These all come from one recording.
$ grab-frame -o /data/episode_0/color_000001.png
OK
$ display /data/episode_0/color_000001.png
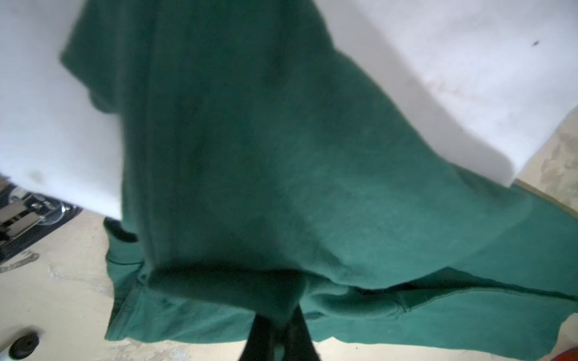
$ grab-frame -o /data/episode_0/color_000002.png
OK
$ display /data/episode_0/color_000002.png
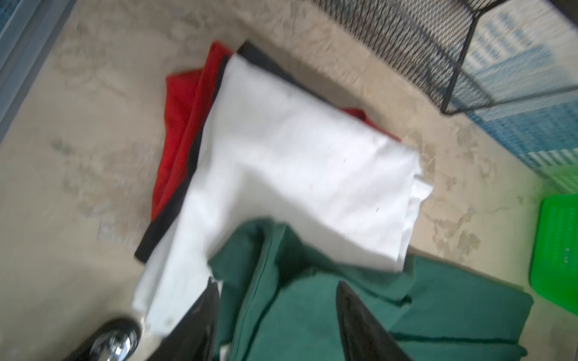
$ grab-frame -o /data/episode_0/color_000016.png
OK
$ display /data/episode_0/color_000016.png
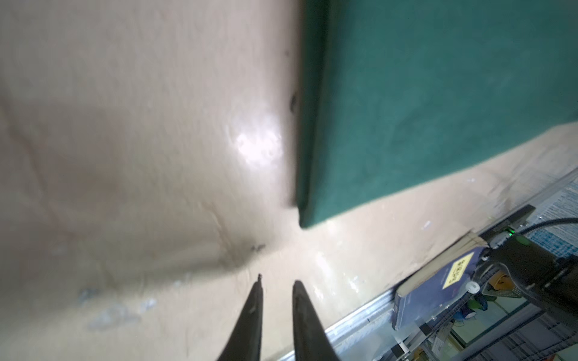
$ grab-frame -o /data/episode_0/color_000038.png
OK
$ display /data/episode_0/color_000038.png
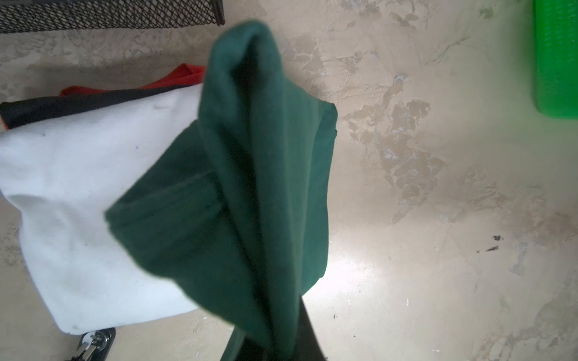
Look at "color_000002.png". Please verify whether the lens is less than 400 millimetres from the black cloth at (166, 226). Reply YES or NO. YES
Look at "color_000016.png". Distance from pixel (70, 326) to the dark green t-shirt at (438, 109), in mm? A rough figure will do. Roughly 160 millimetres
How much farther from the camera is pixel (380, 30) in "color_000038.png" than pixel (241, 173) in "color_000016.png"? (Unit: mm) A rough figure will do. 207 millimetres
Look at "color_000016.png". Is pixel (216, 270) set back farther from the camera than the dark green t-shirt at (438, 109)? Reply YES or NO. YES
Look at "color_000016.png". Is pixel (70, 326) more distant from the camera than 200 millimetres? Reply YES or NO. NO
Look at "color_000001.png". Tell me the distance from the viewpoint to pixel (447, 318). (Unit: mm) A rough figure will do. Roughly 250 millimetres
